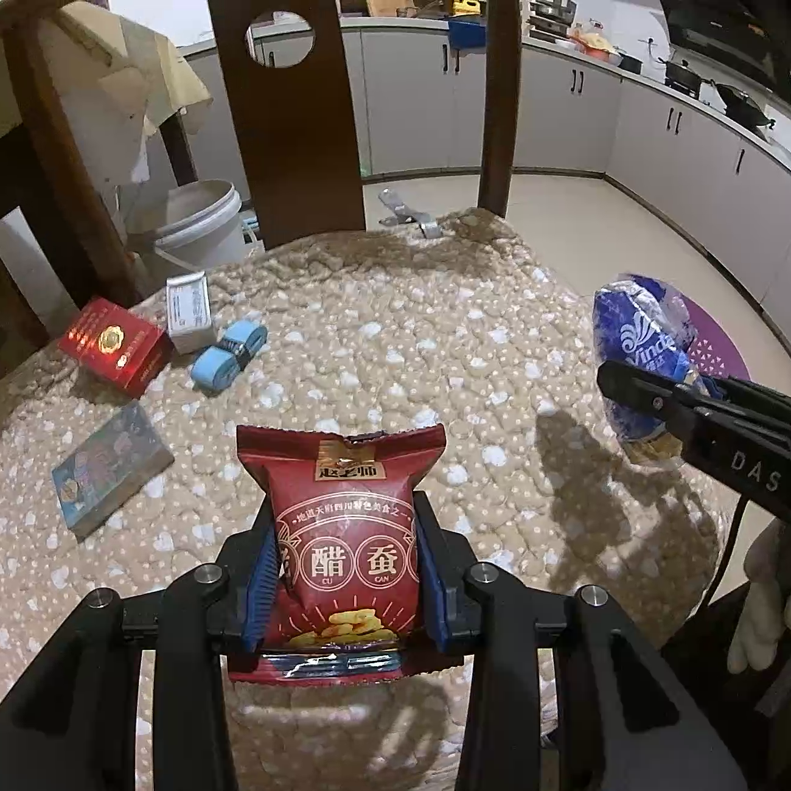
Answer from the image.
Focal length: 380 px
To move the red snack packet seen at (345, 536) onto the spot of the flat card pack by the shortest path, which way does it go in the image, left or right?
left
For someone standing behind the camera and looking the same way, is the flat card pack to their right or left?
left
